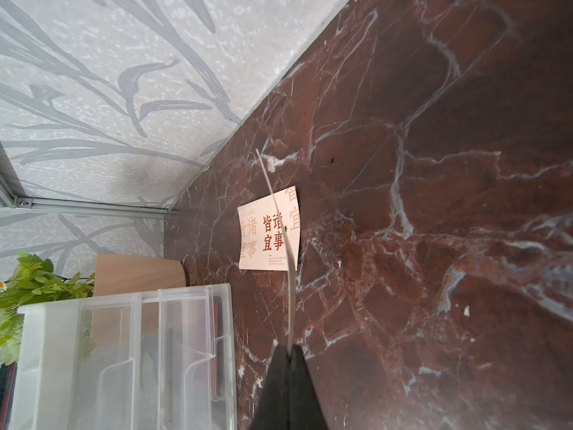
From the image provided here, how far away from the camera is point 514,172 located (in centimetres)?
13.9

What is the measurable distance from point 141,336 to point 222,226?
20.1cm

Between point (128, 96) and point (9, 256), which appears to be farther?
point (9, 256)

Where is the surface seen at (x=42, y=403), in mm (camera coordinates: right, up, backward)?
(-263, -189, -257)

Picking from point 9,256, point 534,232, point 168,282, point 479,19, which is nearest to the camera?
point 534,232

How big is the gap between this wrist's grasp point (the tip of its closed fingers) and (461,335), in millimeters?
127

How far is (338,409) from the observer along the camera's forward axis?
0.223 metres

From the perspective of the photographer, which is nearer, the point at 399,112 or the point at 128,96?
the point at 399,112

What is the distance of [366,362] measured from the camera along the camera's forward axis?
20.4 centimetres

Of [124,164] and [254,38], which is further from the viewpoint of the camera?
[124,164]

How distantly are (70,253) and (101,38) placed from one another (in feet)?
2.250

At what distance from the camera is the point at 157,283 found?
1.815 ft

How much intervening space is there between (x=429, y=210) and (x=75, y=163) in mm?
711

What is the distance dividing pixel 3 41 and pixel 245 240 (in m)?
0.375

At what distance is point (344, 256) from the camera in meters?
0.230

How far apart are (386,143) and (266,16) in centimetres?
21.8

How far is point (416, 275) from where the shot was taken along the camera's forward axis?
0.177m

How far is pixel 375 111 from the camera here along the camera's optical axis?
21.4 cm

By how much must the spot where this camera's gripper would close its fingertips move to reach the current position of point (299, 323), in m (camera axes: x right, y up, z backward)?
(0.015, -0.062, -0.177)

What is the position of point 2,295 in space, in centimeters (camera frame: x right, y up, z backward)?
(-46.9, -12.3, -39.6)

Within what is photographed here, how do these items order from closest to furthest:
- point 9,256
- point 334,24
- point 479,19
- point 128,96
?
point 479,19 < point 334,24 < point 128,96 < point 9,256

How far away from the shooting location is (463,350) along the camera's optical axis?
152 mm

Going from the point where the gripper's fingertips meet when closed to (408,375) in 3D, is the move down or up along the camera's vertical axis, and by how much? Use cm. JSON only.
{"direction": "down", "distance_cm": 5.9}

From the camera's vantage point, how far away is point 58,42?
11.88 inches

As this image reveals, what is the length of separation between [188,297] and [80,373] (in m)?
0.148

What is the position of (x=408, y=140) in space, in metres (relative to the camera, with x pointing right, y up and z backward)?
(0.095, 0.054, -0.188)

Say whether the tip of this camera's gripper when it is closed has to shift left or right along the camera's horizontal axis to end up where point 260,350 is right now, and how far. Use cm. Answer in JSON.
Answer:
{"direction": "left", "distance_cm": 3.6}
